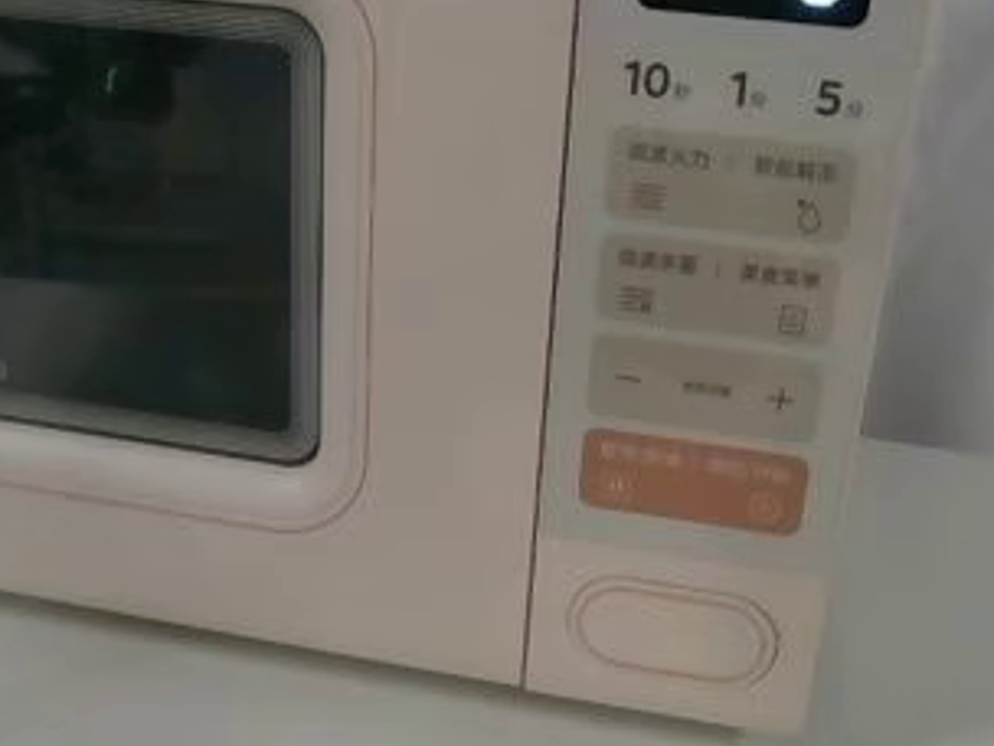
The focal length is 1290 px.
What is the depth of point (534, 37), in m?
0.303
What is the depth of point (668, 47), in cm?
29.7
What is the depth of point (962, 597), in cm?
46.7
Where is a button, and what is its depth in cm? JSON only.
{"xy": [671, 629], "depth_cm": 35.4}
